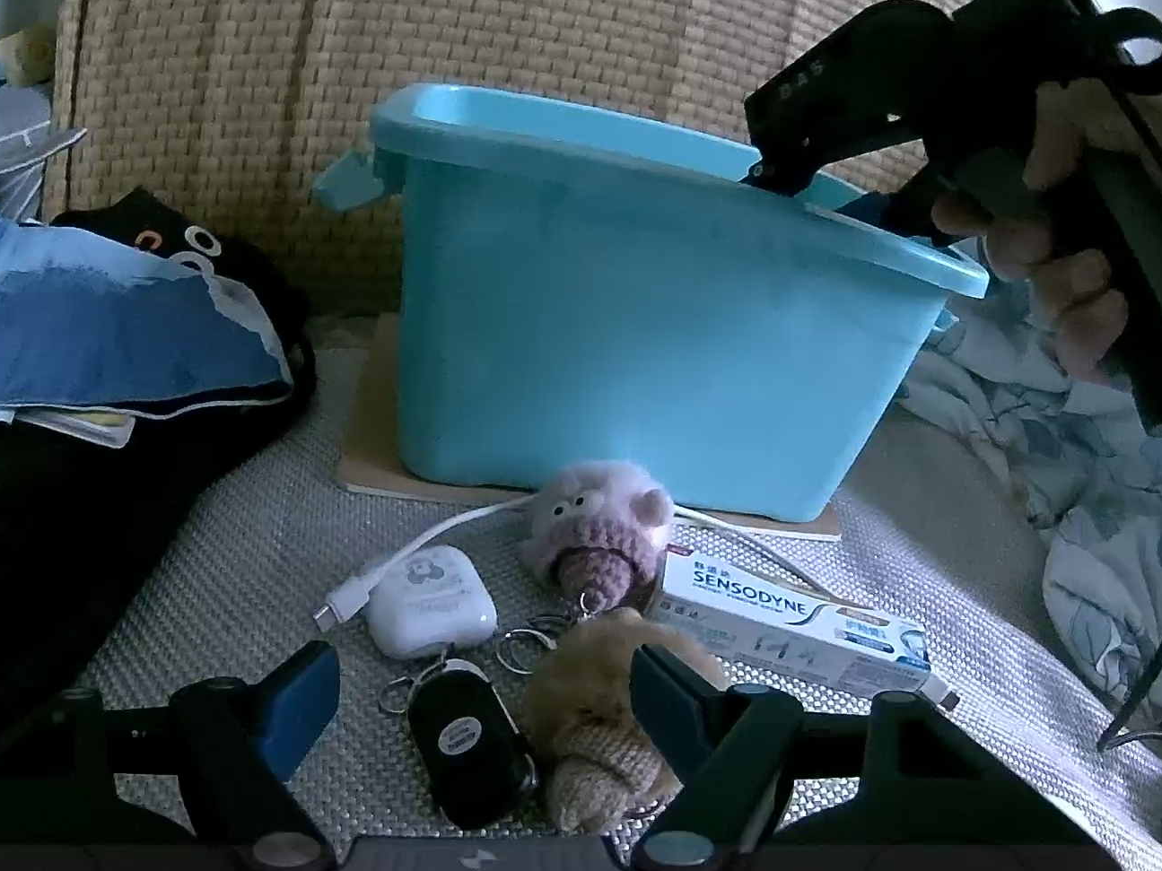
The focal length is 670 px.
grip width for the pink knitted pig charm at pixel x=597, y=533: 5.3 centimetres
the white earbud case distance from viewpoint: 21.8 centimetres
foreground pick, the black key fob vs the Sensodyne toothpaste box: the black key fob
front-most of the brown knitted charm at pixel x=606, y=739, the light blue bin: the brown knitted charm
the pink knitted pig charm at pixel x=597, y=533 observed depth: 22.7 centimetres
